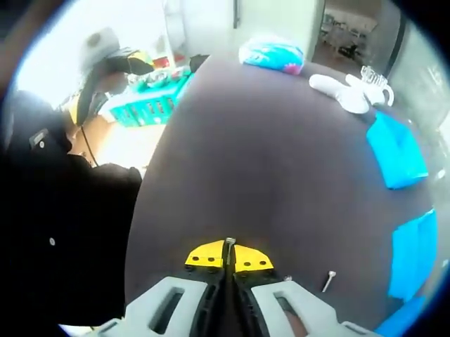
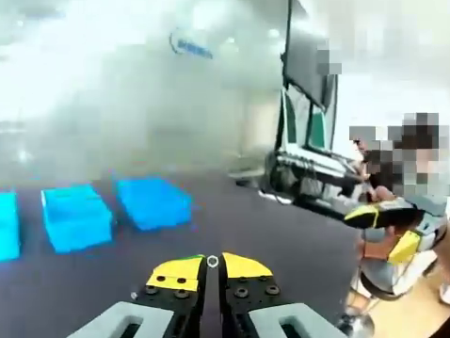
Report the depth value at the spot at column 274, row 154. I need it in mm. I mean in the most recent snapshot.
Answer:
Close to 736 millimetres.
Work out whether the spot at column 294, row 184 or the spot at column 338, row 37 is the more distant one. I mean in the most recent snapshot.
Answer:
That's the spot at column 338, row 37.
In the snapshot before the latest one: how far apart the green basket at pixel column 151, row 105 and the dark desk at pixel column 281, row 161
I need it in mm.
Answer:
Roughly 1261 millimetres.
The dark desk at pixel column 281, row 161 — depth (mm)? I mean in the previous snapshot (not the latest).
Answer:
The dark desk at pixel column 281, row 161 sits about 160 millimetres away.
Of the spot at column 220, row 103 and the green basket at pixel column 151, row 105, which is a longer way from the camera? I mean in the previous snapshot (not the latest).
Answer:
It would be the green basket at pixel column 151, row 105.
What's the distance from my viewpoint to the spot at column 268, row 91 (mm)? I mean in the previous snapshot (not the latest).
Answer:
Close to 222 millimetres.
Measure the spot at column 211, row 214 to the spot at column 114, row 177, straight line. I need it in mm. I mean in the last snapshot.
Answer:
Somewhere around 370 millimetres.
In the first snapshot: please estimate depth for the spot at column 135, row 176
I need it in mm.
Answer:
294 millimetres from the camera.
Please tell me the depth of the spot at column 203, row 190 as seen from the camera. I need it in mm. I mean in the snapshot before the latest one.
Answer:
About 147 millimetres from the camera.
